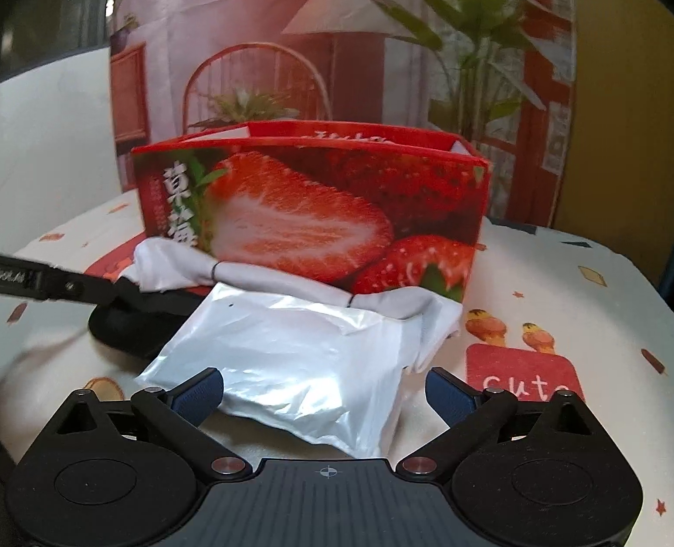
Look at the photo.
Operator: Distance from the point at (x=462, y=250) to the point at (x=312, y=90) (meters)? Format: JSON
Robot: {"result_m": 0.579}
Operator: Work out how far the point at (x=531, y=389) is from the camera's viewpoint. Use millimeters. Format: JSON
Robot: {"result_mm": 183}
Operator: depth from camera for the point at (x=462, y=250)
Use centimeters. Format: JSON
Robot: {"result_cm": 21.5}
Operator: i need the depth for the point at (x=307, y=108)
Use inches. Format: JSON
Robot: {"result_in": 25.7}
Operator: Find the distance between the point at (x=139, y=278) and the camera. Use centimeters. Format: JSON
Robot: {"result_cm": 24.8}
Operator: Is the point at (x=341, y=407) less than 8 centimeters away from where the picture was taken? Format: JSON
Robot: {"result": false}
